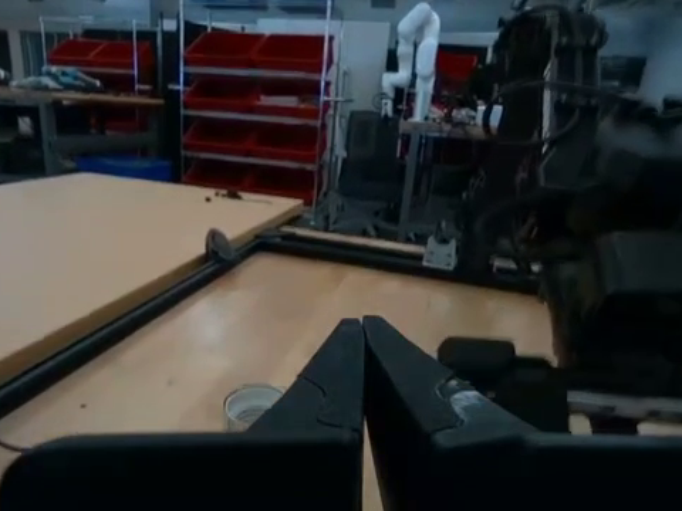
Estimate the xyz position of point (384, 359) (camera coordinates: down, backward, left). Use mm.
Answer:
(19, -83, -8)

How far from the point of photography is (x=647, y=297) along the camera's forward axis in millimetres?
231

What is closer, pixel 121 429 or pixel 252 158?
pixel 121 429

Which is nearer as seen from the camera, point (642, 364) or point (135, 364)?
point (642, 364)

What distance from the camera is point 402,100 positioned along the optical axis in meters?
3.001

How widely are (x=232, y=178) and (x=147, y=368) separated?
3414 mm

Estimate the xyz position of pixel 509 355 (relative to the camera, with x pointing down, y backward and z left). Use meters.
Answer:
(0.052, -0.244, -0.088)

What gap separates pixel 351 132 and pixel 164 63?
212.3 centimetres

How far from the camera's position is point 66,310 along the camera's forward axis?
49.8 cm

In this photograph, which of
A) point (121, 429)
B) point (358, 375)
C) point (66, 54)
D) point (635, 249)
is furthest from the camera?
point (66, 54)

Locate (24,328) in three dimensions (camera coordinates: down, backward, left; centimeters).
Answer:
(7.5, -45.2, 32.4)

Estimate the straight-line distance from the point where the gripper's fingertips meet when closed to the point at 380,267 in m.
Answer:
0.666

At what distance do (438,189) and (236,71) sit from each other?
181.6 centimetres

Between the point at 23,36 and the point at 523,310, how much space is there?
6.072 m

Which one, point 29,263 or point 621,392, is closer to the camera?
point 621,392

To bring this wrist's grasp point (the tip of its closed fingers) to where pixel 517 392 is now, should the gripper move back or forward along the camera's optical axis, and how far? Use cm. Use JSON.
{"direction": "forward", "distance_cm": 12.0}

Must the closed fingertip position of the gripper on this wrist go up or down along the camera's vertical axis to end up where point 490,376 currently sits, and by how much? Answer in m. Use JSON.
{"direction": "down", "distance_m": 0.042}

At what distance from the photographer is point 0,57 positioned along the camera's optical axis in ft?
15.679

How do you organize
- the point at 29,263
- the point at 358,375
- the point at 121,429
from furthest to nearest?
the point at 29,263 > the point at 121,429 > the point at 358,375

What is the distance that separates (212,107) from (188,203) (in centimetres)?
281.2

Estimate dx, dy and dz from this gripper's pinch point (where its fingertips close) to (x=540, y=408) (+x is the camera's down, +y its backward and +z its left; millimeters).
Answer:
(54, -115, -91)

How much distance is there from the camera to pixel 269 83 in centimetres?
360.0

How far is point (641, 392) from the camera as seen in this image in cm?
24.1

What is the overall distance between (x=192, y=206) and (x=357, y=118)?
8.474 ft

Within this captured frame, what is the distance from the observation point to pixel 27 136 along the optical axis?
3570 millimetres

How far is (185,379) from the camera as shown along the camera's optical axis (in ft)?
1.326

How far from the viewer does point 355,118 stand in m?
3.443
